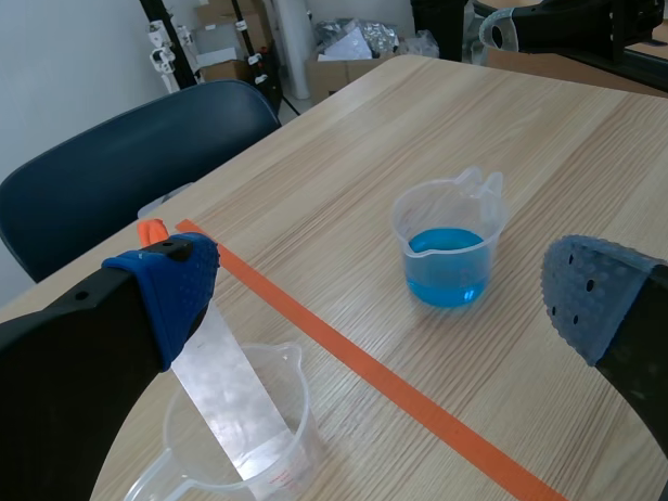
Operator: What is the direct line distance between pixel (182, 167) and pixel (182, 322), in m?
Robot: Going straight from pixel (182, 167) to pixel (182, 322) covers 0.623 meters.
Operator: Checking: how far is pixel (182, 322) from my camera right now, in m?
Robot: The estimated depth of pixel (182, 322) from the camera is 0.107 meters.
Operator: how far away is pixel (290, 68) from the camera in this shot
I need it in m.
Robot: Measured from the camera, pixel (290, 68) is 2.271 meters away.
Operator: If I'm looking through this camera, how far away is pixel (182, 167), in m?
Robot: The z-distance from the camera to pixel (182, 167) is 0.678 meters.
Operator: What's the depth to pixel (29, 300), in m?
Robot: The distance from the camera to pixel (29, 300) is 0.489 meters.
